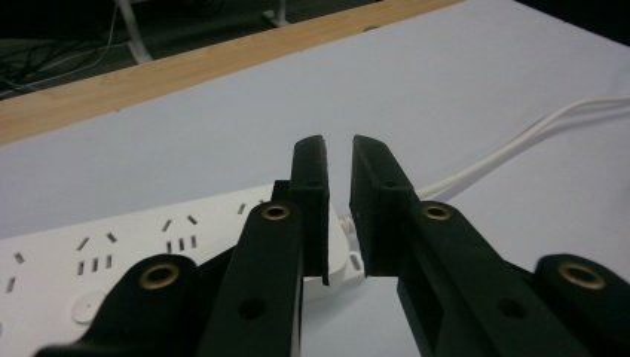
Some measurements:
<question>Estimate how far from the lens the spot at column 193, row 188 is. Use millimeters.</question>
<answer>237 mm</answer>
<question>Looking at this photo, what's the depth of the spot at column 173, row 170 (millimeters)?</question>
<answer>247 mm</answer>
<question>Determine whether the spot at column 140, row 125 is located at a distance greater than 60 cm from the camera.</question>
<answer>No</answer>
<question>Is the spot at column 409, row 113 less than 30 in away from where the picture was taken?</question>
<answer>Yes</answer>
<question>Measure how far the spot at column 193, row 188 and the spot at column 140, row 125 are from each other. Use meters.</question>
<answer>0.090 m</answer>
